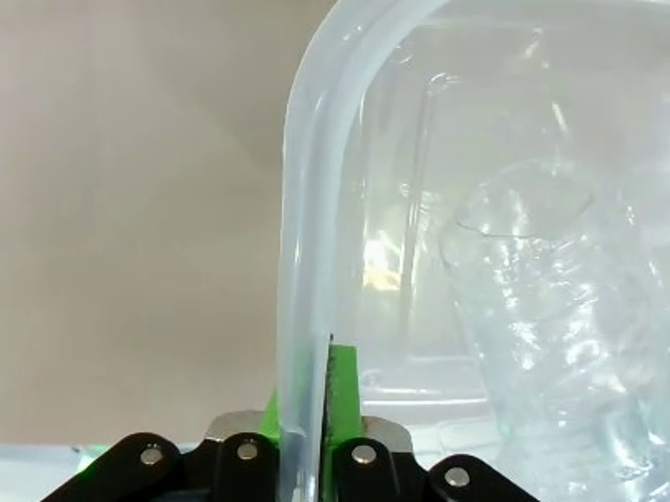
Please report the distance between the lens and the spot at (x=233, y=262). 12.8 in
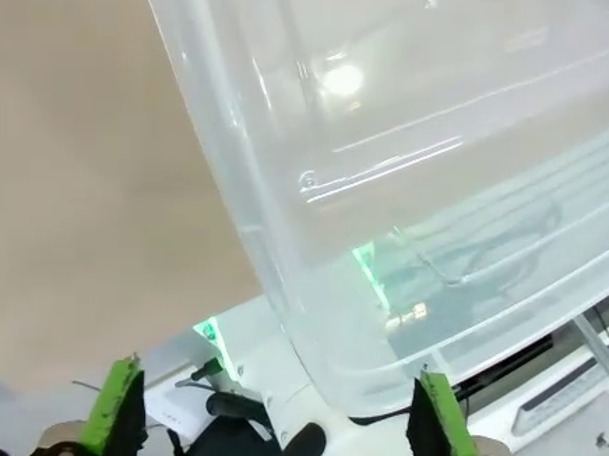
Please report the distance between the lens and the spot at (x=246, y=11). 6.8 in
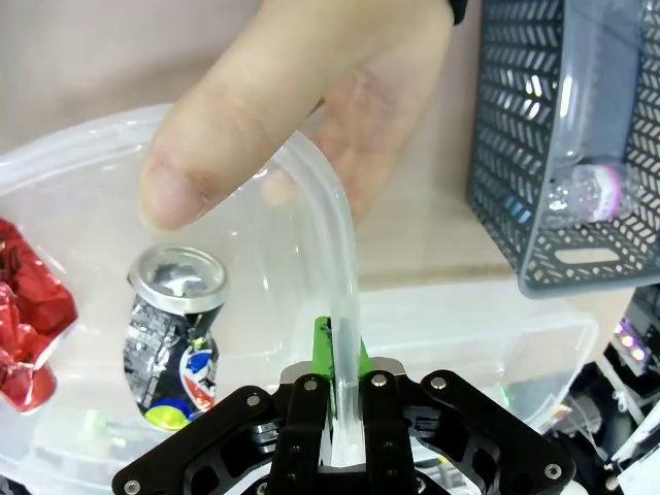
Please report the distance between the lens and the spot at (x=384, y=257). 14.1 in
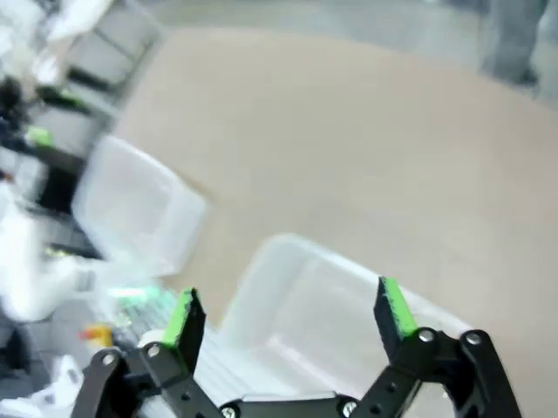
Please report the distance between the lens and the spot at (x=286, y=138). 22.2 in
